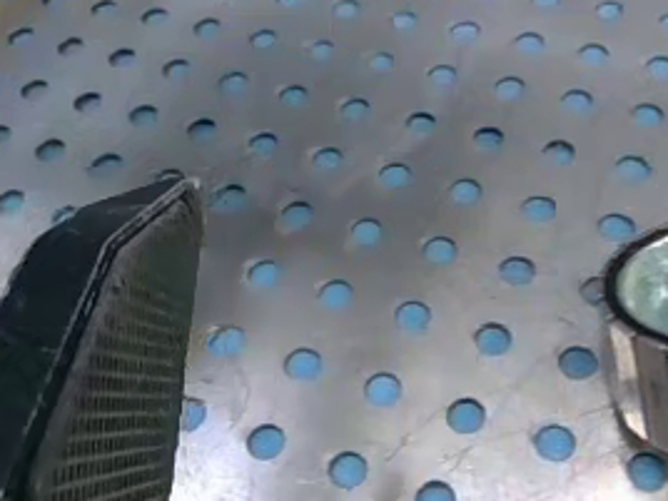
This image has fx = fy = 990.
closest to cam between the spot at (562, 31) and the spot at (108, 499)?

The spot at (108, 499).

closest to cam between the spot at (118, 347) and the spot at (410, 56)?

The spot at (118, 347).

closest to cam between the spot at (233, 410) and the spot at (664, 447)?

The spot at (664, 447).

Judging from the image, how far is the spot at (664, 447) from the spot at (108, 499)?

10 centimetres.

please estimate depth for the spot at (601, 400)

17 centimetres.

Kindly provide the distance between the spot at (233, 410) and the spot at (410, 56).

9 centimetres.

distance the spot at (118, 347) and the spot at (562, 31)

17 centimetres.

